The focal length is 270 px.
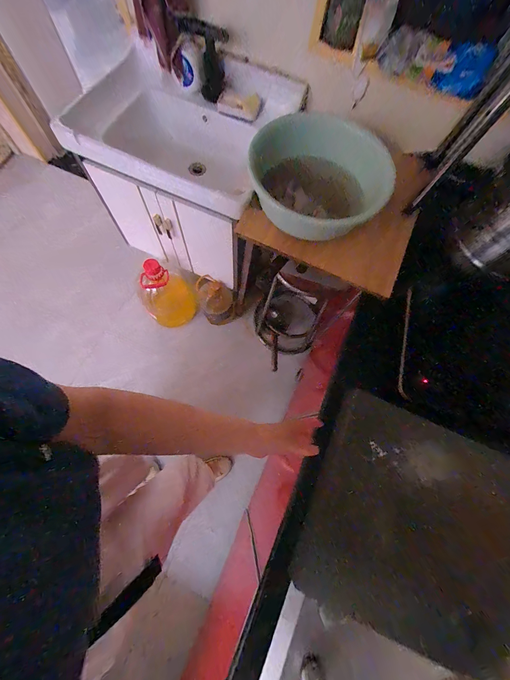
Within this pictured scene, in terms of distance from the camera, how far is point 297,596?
504 mm

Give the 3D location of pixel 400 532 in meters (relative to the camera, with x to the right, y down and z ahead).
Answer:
(0.326, 0.431, 0.599)

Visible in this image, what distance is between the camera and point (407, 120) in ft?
2.626

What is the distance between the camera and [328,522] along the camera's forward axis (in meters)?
0.697

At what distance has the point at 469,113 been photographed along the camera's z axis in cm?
70.8

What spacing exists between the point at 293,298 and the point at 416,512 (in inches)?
32.48

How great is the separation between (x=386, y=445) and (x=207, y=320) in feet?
3.041

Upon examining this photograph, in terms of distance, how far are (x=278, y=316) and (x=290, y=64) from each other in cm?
87.0

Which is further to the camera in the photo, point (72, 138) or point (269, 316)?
point (269, 316)

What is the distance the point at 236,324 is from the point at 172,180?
72.2cm

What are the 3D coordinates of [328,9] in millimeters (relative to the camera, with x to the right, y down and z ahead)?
(183, -824, 666)

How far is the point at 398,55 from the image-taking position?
71.1 cm

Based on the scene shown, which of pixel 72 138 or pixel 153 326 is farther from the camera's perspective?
pixel 153 326

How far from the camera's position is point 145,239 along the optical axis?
105.7 centimetres

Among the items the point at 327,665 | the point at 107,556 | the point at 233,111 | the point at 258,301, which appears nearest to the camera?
the point at 327,665

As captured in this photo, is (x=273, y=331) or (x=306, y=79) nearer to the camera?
(x=306, y=79)

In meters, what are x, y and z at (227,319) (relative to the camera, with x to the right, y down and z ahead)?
(-0.136, -0.102, 1.338)

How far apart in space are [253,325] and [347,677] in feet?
3.622

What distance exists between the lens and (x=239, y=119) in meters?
0.928

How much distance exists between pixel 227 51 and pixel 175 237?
511 mm

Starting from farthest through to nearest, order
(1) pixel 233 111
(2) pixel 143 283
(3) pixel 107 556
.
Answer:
(2) pixel 143 283 → (1) pixel 233 111 → (3) pixel 107 556

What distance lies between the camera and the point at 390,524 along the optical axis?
0.629 metres

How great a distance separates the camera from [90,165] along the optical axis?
806 millimetres
